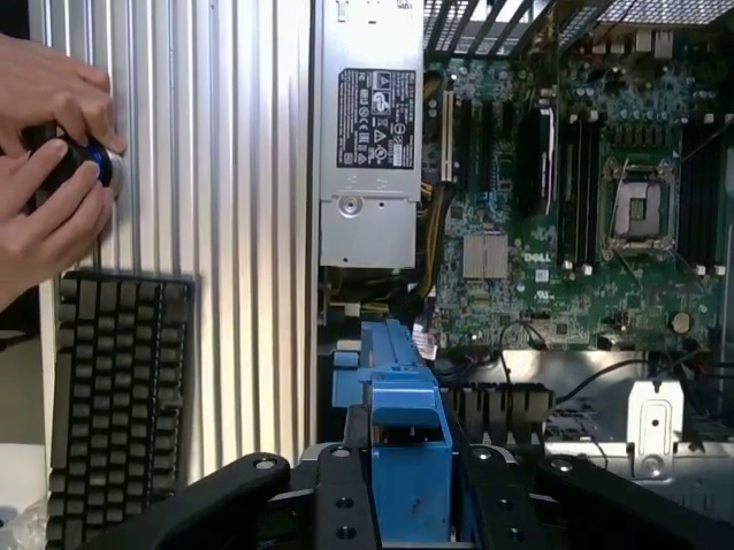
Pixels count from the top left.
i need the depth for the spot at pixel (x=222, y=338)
47.1 cm

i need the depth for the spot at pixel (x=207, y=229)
46.5 cm

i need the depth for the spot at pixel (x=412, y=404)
12.1 cm

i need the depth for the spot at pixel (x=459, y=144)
44.3 cm

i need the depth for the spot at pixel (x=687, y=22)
40.5 cm

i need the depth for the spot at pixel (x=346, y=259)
30.1 cm

